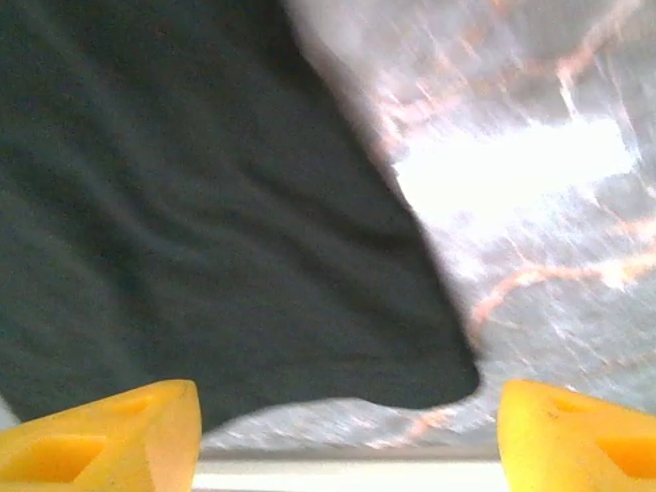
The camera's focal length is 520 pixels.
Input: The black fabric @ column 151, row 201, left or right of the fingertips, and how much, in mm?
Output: Best guess: 71 mm left.
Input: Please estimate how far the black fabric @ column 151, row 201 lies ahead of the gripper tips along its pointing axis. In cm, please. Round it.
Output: About 10 cm.
